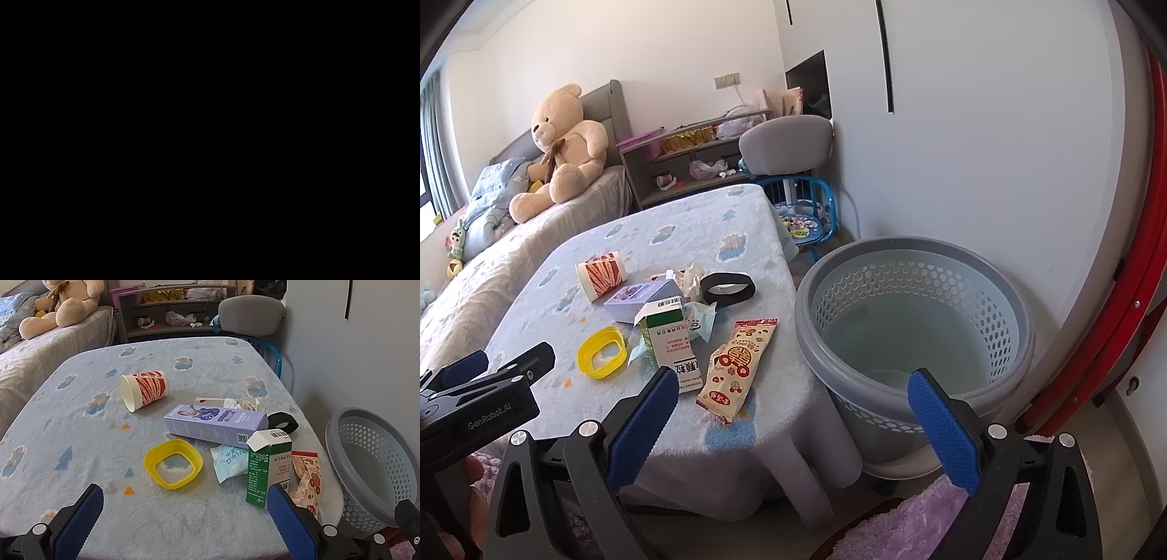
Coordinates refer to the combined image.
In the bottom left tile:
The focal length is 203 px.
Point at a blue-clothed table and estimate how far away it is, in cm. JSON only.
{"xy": [59, 421], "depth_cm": 37.9}
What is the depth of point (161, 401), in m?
0.395
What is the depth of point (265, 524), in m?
0.211
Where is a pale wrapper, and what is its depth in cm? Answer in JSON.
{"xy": [229, 462], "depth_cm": 25.1}
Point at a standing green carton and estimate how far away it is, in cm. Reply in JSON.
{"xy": [266, 467], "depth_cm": 20.5}
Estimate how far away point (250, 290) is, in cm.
127.2
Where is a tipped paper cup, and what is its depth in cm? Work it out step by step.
Position in the image: (145, 389)
Edge pixels: (142, 372), (147, 405)
Apparent span = sqrt((147 - 142)^2 + (405 - 372)^2) = 33 px
Physical span: about 6.1 cm
Distance = focal length * physical span / apparent span = 203 * 6.1 / 33 = 37.5 cm
